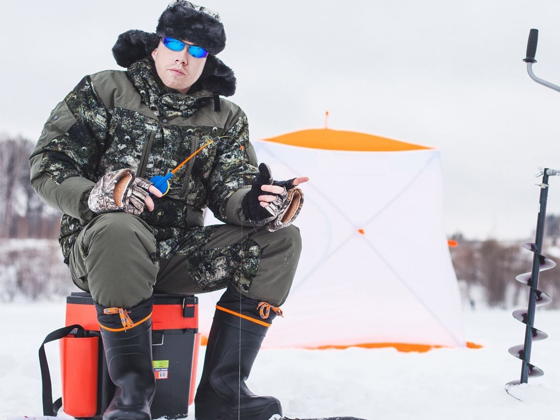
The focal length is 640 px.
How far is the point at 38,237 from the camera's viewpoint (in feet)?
50.3

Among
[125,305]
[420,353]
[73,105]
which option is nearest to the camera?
[125,305]

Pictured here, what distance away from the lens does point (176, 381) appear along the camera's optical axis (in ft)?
6.80

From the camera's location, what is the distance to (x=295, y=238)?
6.72 feet

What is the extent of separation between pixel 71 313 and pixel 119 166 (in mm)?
491

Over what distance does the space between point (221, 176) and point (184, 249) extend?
0.31 meters

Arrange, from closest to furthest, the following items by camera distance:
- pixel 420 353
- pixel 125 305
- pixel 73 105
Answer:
pixel 125 305 < pixel 73 105 < pixel 420 353

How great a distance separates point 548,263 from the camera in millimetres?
2579

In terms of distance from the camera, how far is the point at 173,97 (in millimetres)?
2198

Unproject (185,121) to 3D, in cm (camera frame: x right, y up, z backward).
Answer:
(-32, 30, -222)

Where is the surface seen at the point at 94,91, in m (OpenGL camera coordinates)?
(-0.61, 0.39, -2.15)

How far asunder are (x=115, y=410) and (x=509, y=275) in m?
9.03

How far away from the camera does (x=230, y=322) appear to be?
6.67 ft

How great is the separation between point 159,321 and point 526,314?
1.47 meters

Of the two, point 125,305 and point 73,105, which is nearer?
point 125,305

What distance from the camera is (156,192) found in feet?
6.05

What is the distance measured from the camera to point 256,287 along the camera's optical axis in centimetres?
200

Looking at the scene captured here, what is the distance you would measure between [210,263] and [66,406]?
24.1 inches

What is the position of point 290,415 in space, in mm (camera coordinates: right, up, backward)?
(34, -700, -2178)

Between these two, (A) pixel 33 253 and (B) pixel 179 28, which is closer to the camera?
(B) pixel 179 28

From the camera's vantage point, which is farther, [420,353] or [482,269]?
[482,269]

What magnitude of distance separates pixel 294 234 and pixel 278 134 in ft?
8.17

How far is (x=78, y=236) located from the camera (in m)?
1.91
